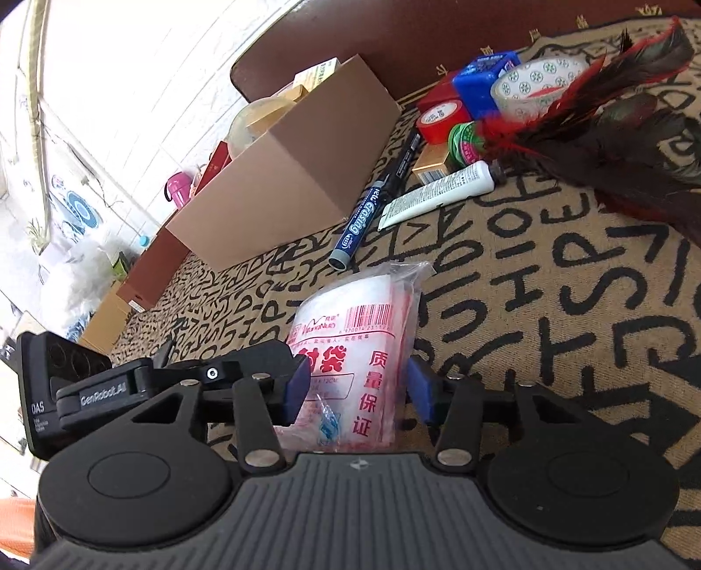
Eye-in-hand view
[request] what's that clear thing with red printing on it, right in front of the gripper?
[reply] it's a clear plastic packet with red writing and a barcode on it.
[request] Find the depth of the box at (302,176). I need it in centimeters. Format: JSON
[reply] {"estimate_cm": 29.2}
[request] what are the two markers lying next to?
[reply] they're lying next to a white tube.
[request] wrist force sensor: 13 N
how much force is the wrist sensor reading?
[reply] 13 newtons
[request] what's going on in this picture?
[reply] a black gripper is close to a plastic packet on a brown cloth covered in black letters, with boxes, markers, tape and dark red feathers around it.
